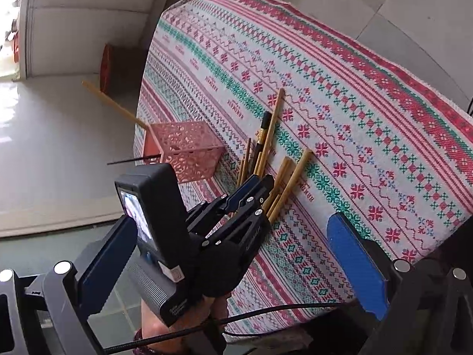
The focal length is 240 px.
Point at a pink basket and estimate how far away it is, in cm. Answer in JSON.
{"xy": [193, 149], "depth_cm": 32.0}
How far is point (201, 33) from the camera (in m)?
0.378
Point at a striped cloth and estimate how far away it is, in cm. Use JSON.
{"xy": [406, 165], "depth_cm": 16.1}
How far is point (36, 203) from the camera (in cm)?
58.3
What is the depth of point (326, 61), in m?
0.210
